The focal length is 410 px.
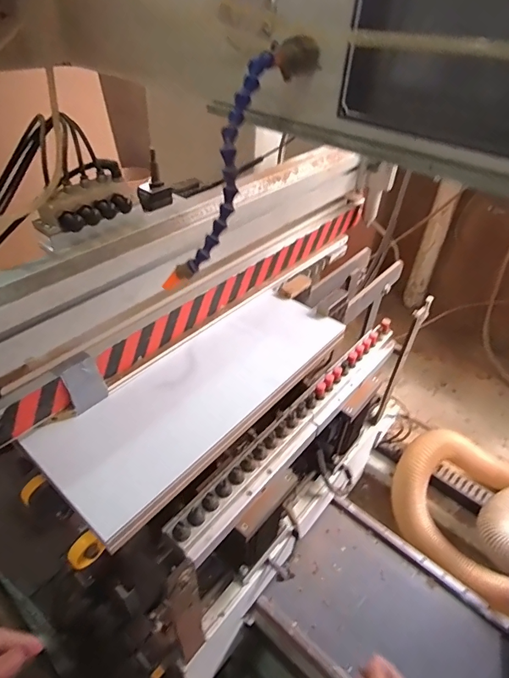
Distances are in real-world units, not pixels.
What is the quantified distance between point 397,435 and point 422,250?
3.466 feet

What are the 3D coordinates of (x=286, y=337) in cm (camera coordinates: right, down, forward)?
(6.0, -0.3, 76.9)

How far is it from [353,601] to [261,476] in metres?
0.598

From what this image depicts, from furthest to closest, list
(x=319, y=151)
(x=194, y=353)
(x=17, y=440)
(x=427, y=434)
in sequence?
1. (x=427, y=434)
2. (x=319, y=151)
3. (x=194, y=353)
4. (x=17, y=440)

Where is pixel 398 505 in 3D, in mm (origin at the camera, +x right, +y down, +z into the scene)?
(475, 551, 1358)

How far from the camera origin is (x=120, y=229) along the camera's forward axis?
1.837 feet

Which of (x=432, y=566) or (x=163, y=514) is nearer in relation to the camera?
(x=163, y=514)

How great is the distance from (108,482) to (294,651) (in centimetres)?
76.1

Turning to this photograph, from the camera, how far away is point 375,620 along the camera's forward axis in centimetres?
104.2

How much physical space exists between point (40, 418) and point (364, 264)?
0.823 meters

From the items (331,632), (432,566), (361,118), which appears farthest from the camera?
(432,566)

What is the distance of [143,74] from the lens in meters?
0.584

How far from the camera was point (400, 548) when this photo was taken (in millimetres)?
1162

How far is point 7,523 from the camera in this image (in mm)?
1278

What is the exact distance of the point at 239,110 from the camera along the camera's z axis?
0.375m

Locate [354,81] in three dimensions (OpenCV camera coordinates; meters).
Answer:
(0.097, -0.252, 0.401)

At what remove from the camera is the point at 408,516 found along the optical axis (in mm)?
1330

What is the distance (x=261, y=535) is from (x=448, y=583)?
0.585m

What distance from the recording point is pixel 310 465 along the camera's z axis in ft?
3.458

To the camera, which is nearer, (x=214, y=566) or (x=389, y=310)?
(x=214, y=566)

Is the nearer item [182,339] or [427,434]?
[182,339]

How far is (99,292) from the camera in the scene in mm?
539

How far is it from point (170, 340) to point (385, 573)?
0.908 m
